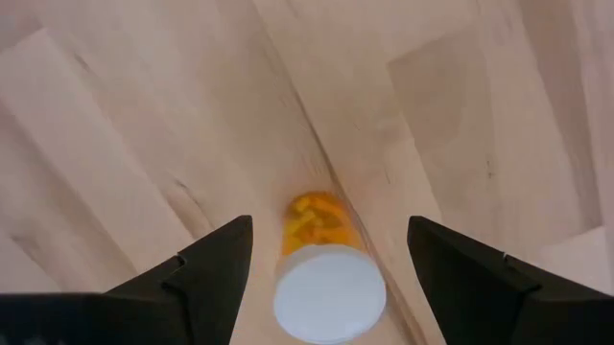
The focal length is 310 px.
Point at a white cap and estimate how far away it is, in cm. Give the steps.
Pixel: (329, 302)
Opposite edges: (275, 294), (385, 294)
Size in the image = 385 - 275 = 110 px
Actual size ~ 4.2 cm
Depth = focal length * actual size / size in the image = 310 * 4.2 / 110 = 11.8 cm
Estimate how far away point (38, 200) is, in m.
0.174
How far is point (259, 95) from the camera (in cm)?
16.0
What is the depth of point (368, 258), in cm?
11.7
